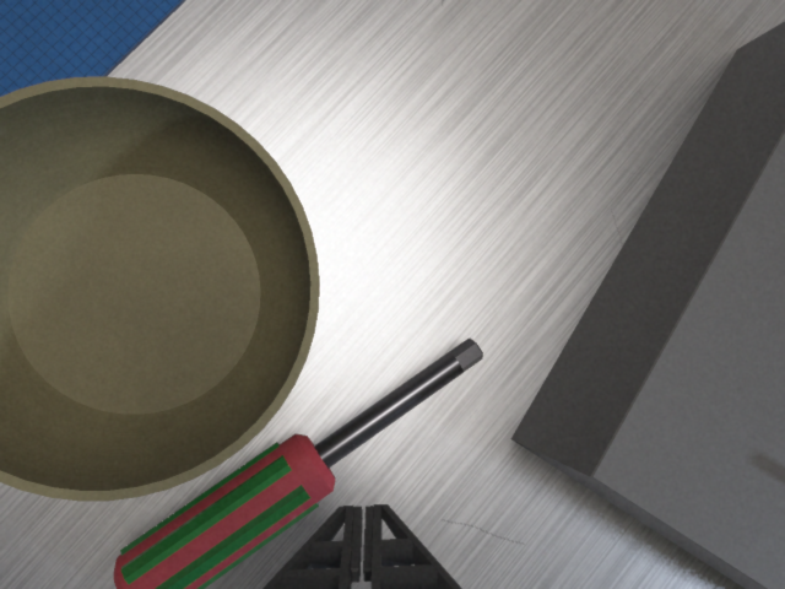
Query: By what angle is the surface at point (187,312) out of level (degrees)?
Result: ~0°
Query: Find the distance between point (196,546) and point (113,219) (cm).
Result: ~11.7 cm
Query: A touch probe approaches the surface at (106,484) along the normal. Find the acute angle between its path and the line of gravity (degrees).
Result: ~86°
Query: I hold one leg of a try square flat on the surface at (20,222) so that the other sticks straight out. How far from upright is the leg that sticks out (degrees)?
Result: ~55°
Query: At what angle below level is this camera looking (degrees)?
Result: ~79°
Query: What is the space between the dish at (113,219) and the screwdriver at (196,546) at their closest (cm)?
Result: ~1.7 cm
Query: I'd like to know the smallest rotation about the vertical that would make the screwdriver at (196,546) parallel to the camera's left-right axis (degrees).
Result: ~34°
